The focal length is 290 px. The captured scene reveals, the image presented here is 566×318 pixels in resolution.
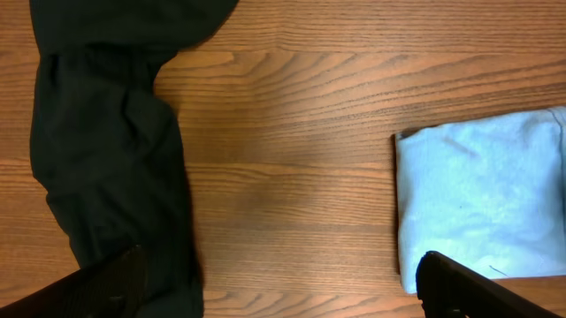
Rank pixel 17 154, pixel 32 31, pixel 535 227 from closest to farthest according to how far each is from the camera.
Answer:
pixel 535 227 → pixel 32 31 → pixel 17 154

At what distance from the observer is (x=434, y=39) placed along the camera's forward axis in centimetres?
30.0

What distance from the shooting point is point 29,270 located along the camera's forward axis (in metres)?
0.359

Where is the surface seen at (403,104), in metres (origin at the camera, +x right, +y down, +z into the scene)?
(0.130, -0.060, 0.311)

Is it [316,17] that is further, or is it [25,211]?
[25,211]

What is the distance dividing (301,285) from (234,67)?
0.877 feet

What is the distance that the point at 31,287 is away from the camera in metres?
0.362

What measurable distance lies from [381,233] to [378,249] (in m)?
0.020

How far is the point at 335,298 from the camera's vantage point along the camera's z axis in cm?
34.9

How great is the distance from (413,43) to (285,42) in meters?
0.136

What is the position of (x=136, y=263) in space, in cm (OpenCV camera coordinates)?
(-4.6, 3.3, 9.0)

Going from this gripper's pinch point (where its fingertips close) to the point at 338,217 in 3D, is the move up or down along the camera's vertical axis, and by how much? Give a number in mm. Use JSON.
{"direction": "down", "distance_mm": 34}

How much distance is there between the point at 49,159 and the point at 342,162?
308 millimetres

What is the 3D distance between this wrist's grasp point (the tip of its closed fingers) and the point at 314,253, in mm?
261

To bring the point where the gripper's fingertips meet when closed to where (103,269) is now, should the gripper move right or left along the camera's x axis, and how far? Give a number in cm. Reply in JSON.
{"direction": "left", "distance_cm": 4.6}

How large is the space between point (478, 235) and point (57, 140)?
0.445 metres

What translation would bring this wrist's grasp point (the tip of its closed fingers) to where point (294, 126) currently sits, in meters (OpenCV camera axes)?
(0.012, -0.070, 0.225)

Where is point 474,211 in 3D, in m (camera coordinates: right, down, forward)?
(0.203, 0.055, 0.303)

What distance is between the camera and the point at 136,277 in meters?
0.090

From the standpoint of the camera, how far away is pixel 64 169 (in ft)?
0.968

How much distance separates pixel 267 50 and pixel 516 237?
331mm

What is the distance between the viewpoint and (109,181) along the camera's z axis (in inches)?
12.34

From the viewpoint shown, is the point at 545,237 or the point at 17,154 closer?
the point at 545,237

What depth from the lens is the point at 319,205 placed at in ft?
1.090

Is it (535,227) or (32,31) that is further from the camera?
(32,31)

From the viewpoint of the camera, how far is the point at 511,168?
0.960ft

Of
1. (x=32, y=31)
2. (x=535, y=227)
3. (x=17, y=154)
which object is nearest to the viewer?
(x=535, y=227)
